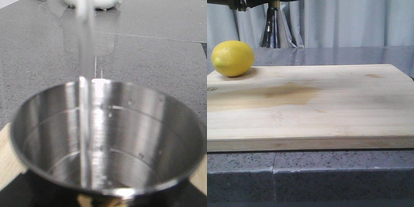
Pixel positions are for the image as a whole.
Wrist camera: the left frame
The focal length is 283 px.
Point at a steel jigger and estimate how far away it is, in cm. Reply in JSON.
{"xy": [108, 141], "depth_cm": 14.5}
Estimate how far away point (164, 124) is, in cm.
12.6
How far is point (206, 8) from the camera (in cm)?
110.5
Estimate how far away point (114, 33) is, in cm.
77.7
